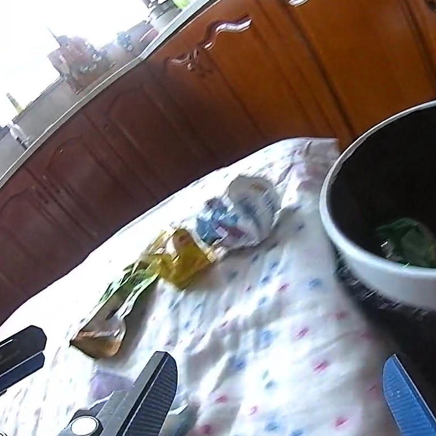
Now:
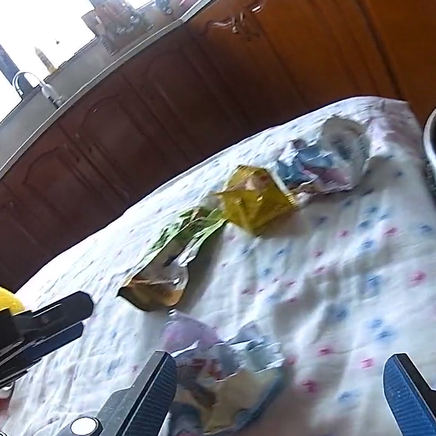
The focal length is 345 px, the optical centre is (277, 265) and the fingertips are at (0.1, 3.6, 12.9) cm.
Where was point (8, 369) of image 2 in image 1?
out of view
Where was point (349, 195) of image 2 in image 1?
[256, 250]
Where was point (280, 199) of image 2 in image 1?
[199, 256]
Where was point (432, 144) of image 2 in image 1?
[328, 198]
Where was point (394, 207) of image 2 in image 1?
[291, 261]
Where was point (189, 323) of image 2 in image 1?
[110, 378]
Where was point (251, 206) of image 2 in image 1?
[171, 266]
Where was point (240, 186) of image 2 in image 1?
[162, 248]
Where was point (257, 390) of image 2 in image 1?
[168, 431]
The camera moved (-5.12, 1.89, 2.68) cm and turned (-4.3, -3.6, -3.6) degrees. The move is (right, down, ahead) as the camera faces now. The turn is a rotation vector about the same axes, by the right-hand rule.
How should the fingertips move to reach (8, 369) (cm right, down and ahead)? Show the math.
In image 1: out of view, so can't triangulate
Depth by eye: about 19.4 cm
Right of the camera: about -20.5 cm
Down from the camera: about 7.9 cm
Offset = (right, down, depth) - fingertips = (-20.5, 7.9, 19.4) - (0.1, 3.6, 12.9) = (-20.6, 4.3, 6.5) cm
If I closed now, would that point be between the fingertips? no
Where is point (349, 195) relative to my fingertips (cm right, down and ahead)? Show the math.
In image 1: (256, 250)
Lens distortion: small
Corrected for the turn = (256, 250) rotated by (4.3, 3.6, 3.6) degrees = (279, 223)
Shift in x = 279 - 349 = -70 px
Pixels from centre = 279 - 277 = 2 px
Depth = (focal length * move right - pixels from centre * move ahead) / shift = (345 * (-5.12) - 2 * 2.68) / (-70) = (-1766.4 - 5.36) / (-70) = -1771.76 / (-70) = 25.3 cm
Right of the camera: about 5.5 cm
Down from the camera: about -5.3 cm
Offset = (right, down, depth) - fingertips = (5.5, -5.3, 25.3) - (0.1, 3.6, 12.9) = (5.4, -8.9, 12.4) cm
If I closed now, would that point be between the fingertips? no
